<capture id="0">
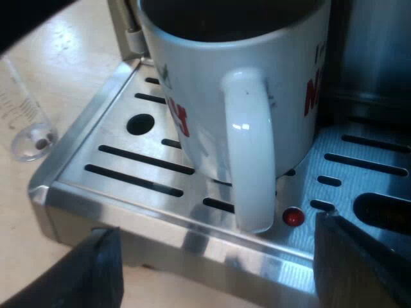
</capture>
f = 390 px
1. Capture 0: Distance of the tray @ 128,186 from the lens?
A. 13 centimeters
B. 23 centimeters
B.
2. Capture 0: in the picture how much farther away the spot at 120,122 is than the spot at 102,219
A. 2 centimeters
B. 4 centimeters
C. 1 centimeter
B.
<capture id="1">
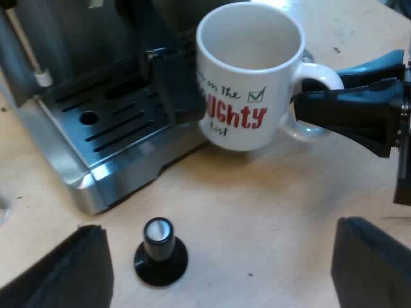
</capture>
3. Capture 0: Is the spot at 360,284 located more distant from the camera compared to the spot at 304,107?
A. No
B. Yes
A.
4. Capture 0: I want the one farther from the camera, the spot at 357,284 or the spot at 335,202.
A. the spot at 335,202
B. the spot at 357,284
A.
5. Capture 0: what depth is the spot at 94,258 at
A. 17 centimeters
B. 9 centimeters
B.
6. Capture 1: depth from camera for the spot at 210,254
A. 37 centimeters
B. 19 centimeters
A.
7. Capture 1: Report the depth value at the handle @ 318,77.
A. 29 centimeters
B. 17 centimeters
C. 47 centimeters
A.
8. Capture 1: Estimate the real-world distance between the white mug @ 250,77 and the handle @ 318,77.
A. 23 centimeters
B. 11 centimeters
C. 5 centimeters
C.
